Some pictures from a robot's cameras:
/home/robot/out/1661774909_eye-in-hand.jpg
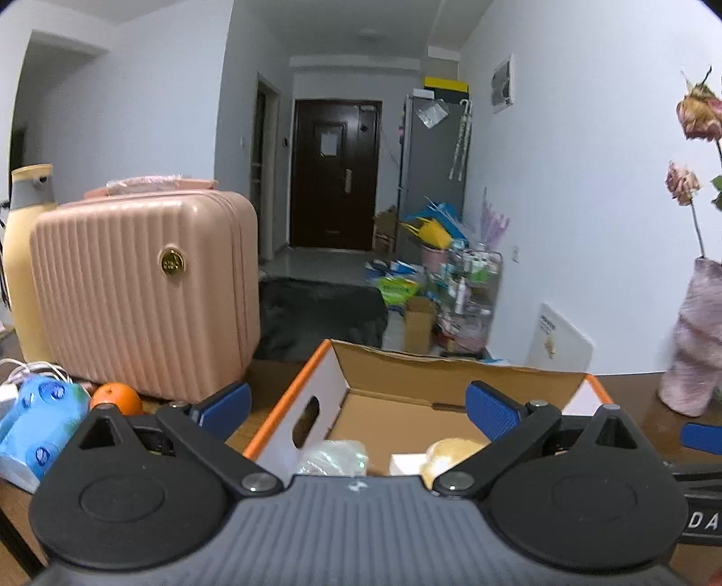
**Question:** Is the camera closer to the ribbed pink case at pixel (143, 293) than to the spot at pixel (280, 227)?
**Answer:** Yes

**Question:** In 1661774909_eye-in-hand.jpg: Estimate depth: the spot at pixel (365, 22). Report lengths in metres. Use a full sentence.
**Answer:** As far as I can tell, the spot at pixel (365, 22) is 2.53 meters from the camera.

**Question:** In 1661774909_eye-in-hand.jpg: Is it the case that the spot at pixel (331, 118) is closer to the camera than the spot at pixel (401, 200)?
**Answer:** No

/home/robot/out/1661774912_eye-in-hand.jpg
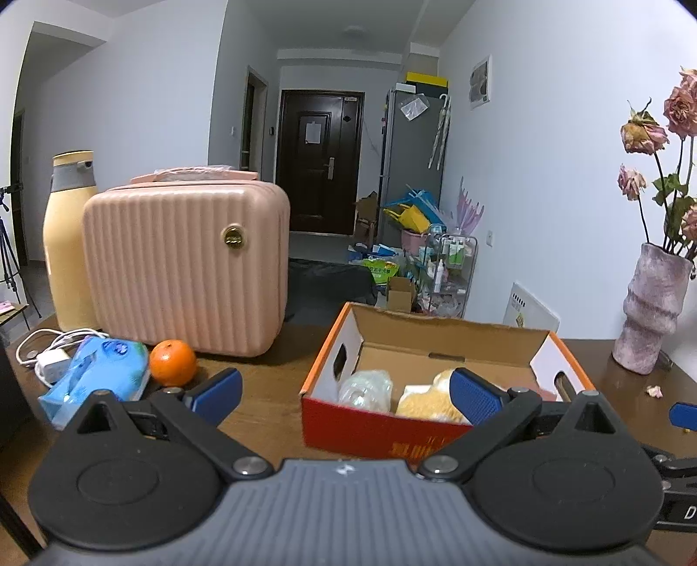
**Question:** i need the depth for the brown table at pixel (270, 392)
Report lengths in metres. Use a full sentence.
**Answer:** In this image, the depth of the brown table at pixel (270, 392) is roughly 0.38 meters.

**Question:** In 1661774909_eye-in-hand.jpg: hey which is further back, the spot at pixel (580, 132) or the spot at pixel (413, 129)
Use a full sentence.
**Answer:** From the camera's viewpoint, the farther of the spot at pixel (580, 132) and the spot at pixel (413, 129) is the spot at pixel (413, 129).

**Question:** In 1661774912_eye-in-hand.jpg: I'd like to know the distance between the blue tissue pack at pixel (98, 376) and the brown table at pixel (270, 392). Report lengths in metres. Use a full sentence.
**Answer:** The blue tissue pack at pixel (98, 376) and the brown table at pixel (270, 392) sit about 0.21 meters from each other.

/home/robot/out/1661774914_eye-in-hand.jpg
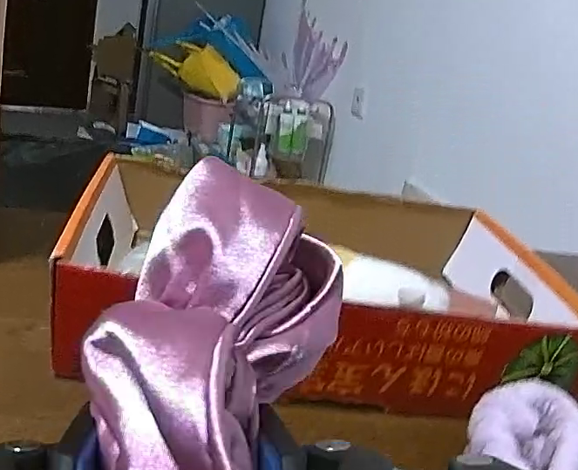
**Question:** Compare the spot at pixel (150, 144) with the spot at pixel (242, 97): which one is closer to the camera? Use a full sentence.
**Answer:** Of the spot at pixel (150, 144) and the spot at pixel (242, 97), the one in front from the camera's view is the spot at pixel (242, 97).

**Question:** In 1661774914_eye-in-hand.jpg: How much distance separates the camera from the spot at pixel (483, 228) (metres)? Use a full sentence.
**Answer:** The range from the camera to the spot at pixel (483, 228) is 0.55 meters.

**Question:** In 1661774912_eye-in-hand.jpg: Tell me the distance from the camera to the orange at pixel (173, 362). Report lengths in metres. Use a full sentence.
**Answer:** The orange at pixel (173, 362) has a depth from the camera of 0.34 meters.

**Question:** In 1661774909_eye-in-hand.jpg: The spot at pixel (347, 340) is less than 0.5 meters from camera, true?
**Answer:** No

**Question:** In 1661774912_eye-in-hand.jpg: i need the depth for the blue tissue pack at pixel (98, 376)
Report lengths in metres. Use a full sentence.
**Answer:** The camera sees the blue tissue pack at pixel (98, 376) at a depth of 0.27 meters.

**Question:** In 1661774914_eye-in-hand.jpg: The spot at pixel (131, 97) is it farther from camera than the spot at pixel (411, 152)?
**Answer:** Yes

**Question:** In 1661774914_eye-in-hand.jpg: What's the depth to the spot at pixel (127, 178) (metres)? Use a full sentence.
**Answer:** The spot at pixel (127, 178) has a depth from the camera of 0.52 meters.

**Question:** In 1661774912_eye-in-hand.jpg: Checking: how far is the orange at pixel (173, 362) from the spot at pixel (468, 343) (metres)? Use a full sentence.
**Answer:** In the real scene, the orange at pixel (173, 362) and the spot at pixel (468, 343) are separated by 0.41 meters, point to point.

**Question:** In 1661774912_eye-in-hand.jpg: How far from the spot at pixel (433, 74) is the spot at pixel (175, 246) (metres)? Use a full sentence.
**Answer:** In the real scene, the spot at pixel (175, 246) and the spot at pixel (433, 74) are separated by 3.60 meters, point to point.

